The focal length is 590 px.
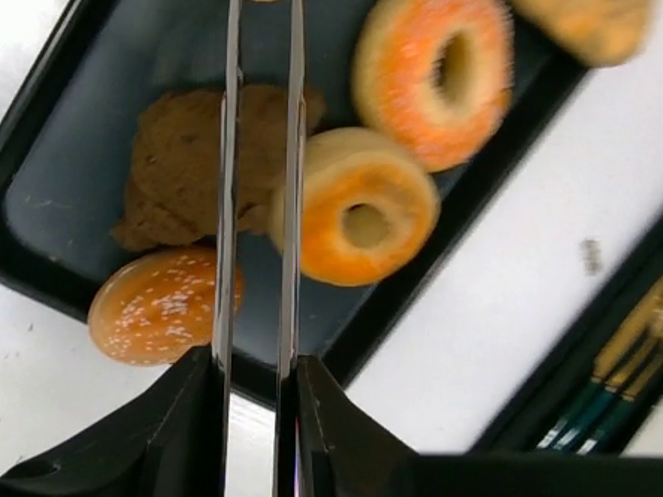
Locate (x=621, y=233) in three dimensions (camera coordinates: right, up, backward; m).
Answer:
(0.202, 0.009, -0.431)

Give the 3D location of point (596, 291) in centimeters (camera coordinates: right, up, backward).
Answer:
(19.1, -3.2, -44.2)

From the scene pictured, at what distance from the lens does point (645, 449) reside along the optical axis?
1.655 ft

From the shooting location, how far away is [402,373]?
408 mm

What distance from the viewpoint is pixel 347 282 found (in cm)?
32.7

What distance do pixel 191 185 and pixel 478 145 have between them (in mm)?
161

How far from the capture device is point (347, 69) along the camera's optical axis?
1.044 ft

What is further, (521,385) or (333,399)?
(521,385)

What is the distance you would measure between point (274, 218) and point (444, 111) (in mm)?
105

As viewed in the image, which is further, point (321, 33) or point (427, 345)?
point (427, 345)

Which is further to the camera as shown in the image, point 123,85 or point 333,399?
point 123,85

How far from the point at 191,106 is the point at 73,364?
17.0 cm

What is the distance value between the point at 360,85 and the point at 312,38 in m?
0.034

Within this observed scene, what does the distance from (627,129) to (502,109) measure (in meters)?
0.121

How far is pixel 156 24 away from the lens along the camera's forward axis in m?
0.280

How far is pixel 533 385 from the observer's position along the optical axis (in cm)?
44.6

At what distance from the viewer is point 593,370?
1.504ft

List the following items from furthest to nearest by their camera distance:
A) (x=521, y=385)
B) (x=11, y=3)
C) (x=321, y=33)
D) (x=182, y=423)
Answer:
(x=521, y=385)
(x=321, y=33)
(x=11, y=3)
(x=182, y=423)

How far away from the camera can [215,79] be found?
0.298 m

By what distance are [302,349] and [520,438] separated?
20.2 centimetres

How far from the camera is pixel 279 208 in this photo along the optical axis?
283 mm

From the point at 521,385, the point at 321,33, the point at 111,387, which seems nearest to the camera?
the point at 321,33

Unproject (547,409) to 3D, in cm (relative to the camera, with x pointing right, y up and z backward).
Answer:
(16.5, -12.4, -45.6)
